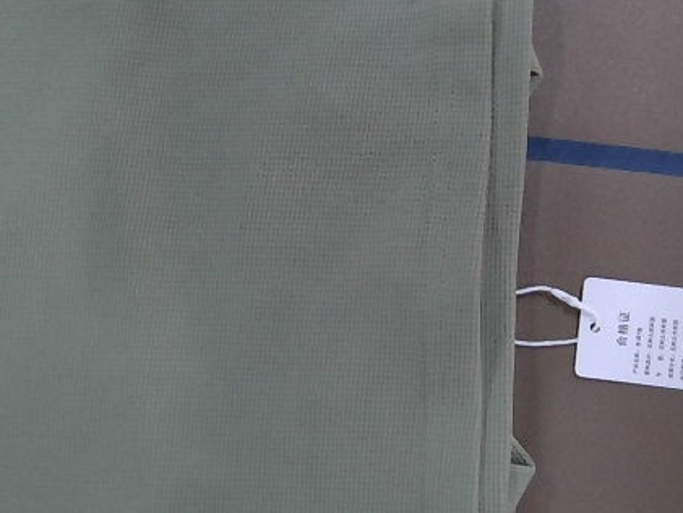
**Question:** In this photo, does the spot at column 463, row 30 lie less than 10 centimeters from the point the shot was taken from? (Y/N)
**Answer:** N.

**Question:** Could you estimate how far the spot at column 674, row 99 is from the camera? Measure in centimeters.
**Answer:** Looks like 30.2 centimeters.

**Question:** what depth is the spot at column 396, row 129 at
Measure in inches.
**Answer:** Somewhere near 12.2 inches.

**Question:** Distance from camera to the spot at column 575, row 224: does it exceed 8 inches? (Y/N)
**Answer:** Y.

